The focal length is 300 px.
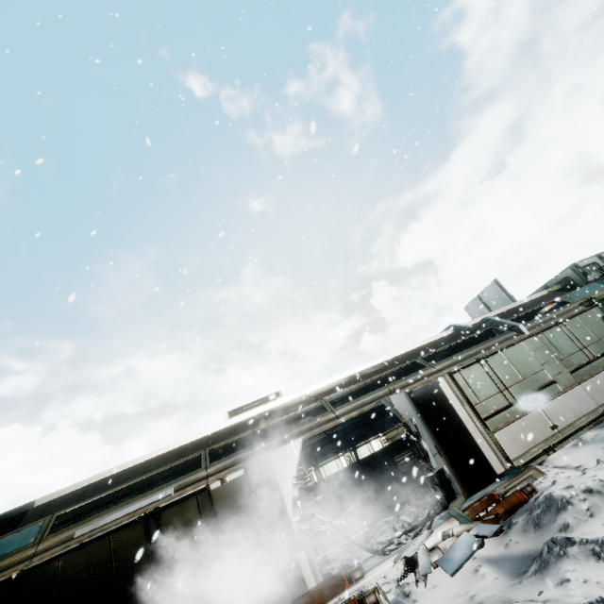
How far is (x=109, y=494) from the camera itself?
8.00 m

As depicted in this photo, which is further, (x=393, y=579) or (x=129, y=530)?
(x=129, y=530)

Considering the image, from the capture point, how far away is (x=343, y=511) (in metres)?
12.8

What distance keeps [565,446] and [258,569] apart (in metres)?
8.34

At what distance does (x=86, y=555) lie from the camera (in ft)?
19.8

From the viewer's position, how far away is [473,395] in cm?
861

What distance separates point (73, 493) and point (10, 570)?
2.82 m

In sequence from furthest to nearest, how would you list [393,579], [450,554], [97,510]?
[97,510] > [393,579] > [450,554]

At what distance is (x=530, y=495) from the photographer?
19.4 feet

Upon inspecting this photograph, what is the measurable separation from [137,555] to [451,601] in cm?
584

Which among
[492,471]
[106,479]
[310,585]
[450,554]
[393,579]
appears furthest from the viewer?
[106,479]

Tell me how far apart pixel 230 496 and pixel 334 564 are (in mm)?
2971

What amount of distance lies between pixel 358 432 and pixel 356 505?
3453 mm

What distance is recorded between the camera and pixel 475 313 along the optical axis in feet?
68.8

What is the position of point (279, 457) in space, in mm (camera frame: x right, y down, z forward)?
(-508, 3554, 6914)

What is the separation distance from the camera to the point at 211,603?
5.86 metres

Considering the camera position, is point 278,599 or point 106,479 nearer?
point 278,599

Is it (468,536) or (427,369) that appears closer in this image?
(468,536)

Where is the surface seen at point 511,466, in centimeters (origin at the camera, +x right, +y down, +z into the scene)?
(544, 428, 786)

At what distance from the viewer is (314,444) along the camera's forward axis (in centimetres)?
1427

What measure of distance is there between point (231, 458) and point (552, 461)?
26.6ft

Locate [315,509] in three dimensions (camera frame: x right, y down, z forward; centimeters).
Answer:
(60, 911, 1328)

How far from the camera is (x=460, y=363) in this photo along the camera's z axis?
9500 mm
